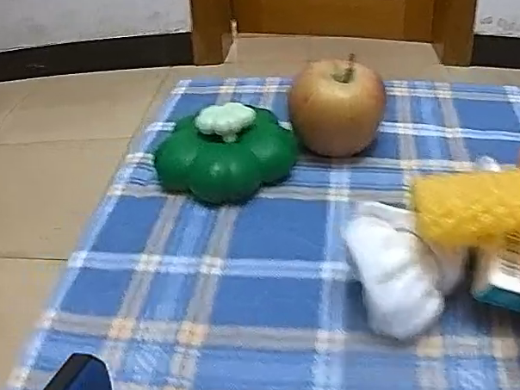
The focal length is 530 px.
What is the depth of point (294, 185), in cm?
33.9
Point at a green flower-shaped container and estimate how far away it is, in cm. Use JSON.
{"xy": [221, 171], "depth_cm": 31.2}
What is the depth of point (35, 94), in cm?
166.7
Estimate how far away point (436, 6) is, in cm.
184.7
